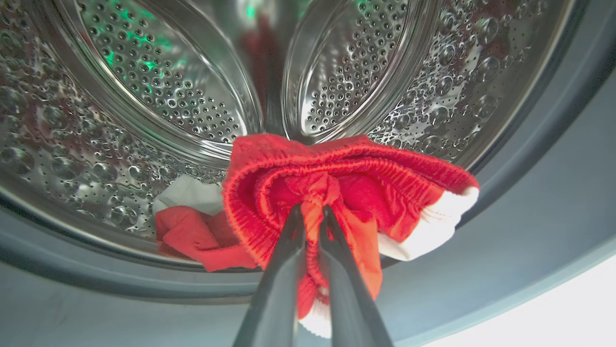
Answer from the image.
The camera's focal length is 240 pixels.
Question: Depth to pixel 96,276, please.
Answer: 14.8 centimetres

